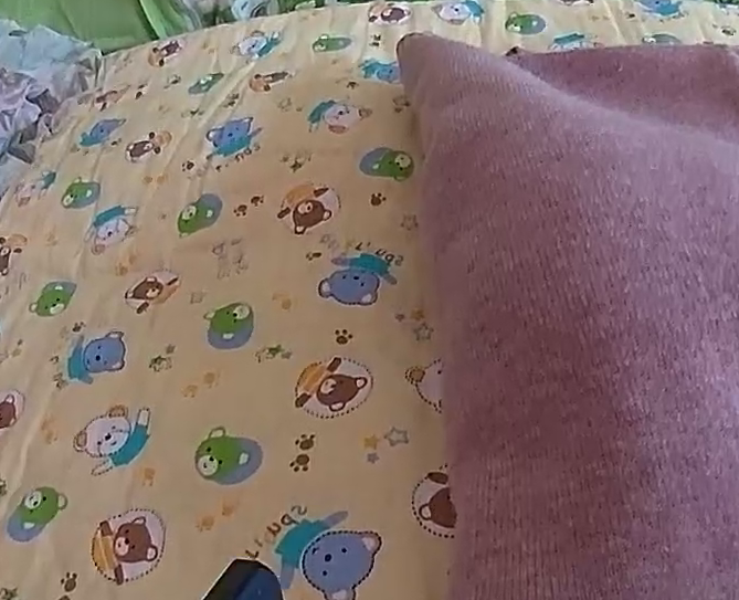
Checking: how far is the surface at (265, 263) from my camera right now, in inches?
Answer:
13.7 inches
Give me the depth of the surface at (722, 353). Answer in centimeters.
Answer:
17.4 centimeters
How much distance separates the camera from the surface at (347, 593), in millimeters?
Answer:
211 millimeters
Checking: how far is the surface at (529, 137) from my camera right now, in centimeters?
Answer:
24.7 centimeters
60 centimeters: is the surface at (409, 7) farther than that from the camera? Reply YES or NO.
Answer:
NO
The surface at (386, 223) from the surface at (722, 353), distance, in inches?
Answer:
8.0 inches
